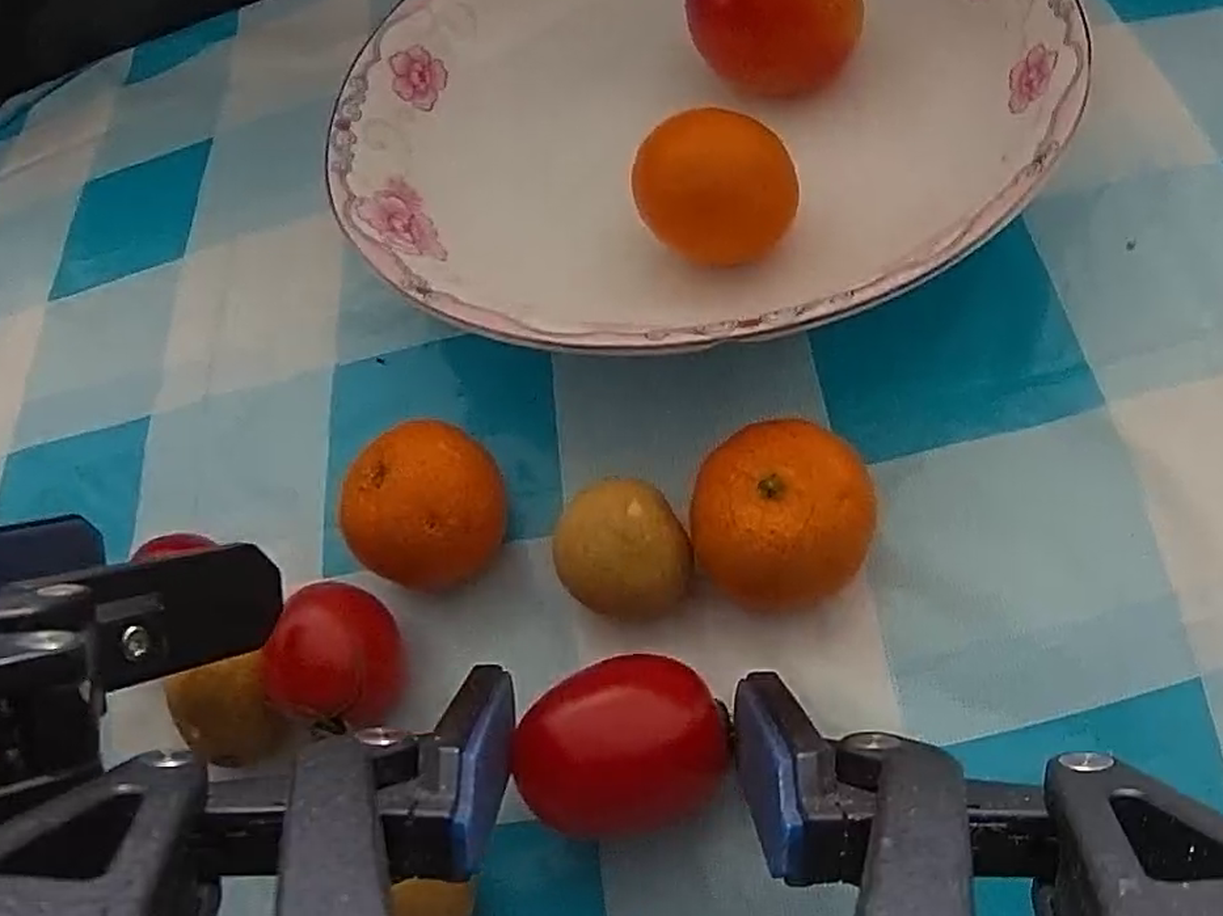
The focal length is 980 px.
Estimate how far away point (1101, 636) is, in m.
0.156
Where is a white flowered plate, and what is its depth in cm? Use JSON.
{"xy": [498, 109], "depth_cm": 24.7}
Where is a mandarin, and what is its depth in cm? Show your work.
Pixel: (783, 505)
Opposite edges: (783, 419), (783, 610)
Span in the image = 610 - 419 = 191 px
Physical span ≈ 3.3 cm
Distance = focal length × physical span / span in the image = 980 × 3.3 / 191 = 16.9 cm
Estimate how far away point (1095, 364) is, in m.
0.180
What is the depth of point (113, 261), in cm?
27.4
